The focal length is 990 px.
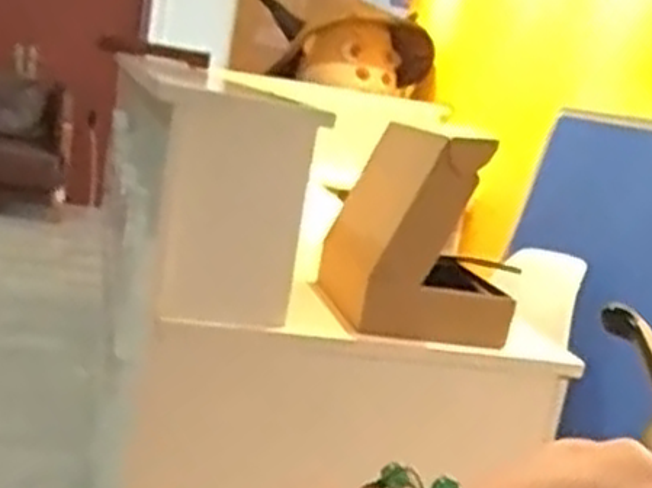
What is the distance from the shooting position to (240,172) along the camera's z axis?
137.6 centimetres

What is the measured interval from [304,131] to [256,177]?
9.2 centimetres

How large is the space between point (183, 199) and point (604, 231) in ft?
4.98

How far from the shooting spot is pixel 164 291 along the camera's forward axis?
152.6 centimetres

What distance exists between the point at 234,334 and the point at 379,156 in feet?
1.53

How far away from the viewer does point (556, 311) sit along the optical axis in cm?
257.0

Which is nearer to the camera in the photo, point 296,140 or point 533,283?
point 296,140

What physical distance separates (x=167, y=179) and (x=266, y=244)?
0.557 feet

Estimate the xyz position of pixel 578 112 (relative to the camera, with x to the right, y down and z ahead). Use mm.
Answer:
(710, -368, 2824)

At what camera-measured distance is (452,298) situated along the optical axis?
157.2cm

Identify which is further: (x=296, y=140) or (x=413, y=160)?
(x=413, y=160)

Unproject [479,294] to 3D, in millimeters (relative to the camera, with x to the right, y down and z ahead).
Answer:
(245, 80, 1580)

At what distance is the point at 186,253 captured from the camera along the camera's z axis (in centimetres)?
147.7

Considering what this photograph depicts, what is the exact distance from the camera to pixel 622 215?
2541mm

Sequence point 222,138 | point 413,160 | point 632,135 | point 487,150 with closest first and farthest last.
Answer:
point 222,138 → point 487,150 → point 413,160 → point 632,135

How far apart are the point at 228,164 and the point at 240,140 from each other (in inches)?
1.79

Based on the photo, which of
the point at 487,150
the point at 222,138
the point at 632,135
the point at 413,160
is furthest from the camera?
the point at 632,135

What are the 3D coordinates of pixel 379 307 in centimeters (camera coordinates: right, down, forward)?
(8.5, 10.1, 157.5)

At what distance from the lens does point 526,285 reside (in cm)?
263.4

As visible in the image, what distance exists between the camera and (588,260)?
260.6cm

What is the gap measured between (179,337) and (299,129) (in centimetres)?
41.5

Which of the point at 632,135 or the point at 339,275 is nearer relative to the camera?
the point at 339,275

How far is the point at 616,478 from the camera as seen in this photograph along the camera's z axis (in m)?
0.28
